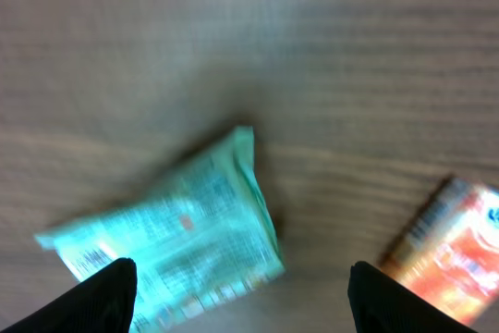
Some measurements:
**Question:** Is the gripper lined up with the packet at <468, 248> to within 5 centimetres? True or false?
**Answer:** False

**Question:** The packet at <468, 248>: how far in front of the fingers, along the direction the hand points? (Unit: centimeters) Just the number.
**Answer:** 5.9

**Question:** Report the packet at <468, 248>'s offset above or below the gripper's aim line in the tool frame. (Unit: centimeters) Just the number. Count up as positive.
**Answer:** -3.8

